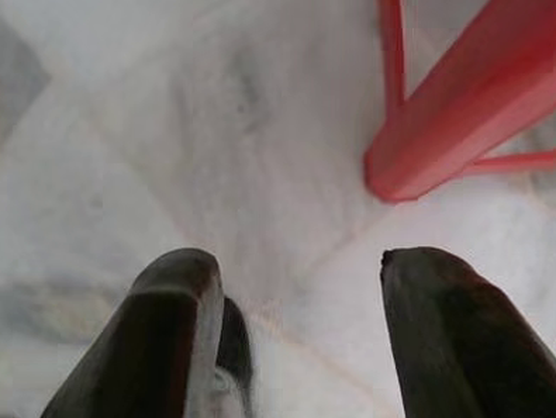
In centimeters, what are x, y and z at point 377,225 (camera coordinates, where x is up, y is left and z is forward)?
(-2.0, -11.2, 64.4)

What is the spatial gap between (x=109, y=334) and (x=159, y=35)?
0.643 m

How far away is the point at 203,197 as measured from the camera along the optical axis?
0.648 metres

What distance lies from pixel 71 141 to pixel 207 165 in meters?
0.160

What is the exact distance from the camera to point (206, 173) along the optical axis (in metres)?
0.651

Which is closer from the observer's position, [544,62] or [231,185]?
[544,62]

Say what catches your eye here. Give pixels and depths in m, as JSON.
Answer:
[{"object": "marble floor", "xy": [44, 104], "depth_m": 0.660}]

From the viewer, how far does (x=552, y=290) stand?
64.4 cm

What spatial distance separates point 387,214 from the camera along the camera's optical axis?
645 millimetres

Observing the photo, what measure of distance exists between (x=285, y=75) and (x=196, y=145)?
0.131m

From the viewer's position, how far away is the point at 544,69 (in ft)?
1.028

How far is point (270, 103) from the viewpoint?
0.659 meters

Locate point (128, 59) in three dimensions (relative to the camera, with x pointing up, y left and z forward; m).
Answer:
(0.173, 0.174, 0.665)

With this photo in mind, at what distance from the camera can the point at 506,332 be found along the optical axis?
0.221ft

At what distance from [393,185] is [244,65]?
22.6cm

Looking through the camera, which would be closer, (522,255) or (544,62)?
(544,62)

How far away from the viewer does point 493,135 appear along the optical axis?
0.421 meters
